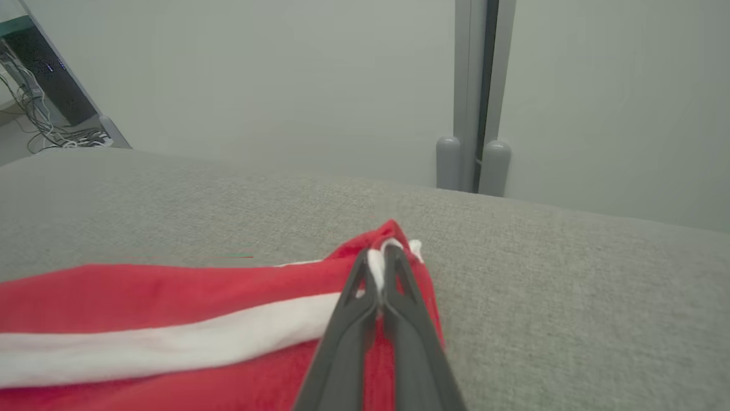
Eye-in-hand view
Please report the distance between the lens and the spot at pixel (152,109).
72.2 cm.
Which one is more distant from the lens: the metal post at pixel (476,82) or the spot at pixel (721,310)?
The metal post at pixel (476,82).
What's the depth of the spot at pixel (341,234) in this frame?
18.1 cm.
